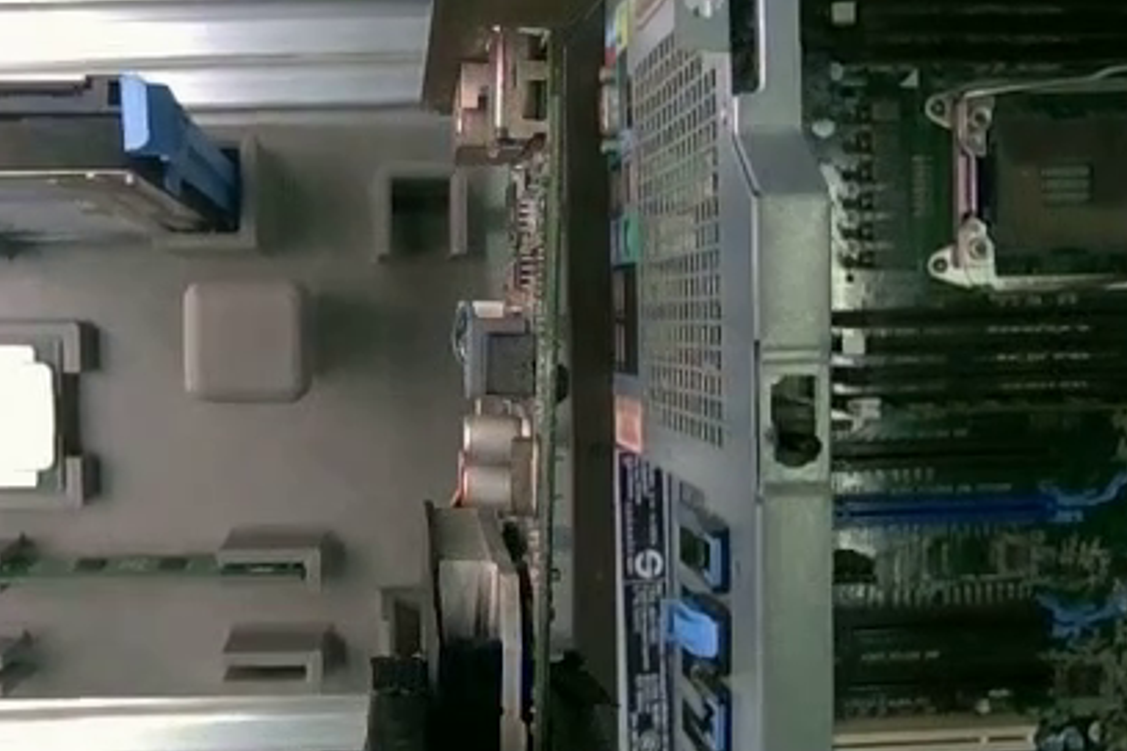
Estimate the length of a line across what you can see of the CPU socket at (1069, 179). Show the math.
Physical span: about 7.3 cm
Edge pixels: (1068, 82), (1072, 287)
Apparent span = sqrt((1072 - 1068)^2 + (287 - 82)^2) = 205 px
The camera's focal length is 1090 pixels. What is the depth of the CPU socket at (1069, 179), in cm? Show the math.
Distance = focal length * physical span / apparent span = 1090 * 7.3 / 205 = 38.8 cm
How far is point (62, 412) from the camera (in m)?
0.383
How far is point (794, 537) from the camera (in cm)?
23.8
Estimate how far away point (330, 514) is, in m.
0.401
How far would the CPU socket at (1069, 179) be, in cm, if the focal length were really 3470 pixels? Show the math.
Distance = focal length * physical span / apparent span = 3470 * 7.3 / 205 = 123.6 cm
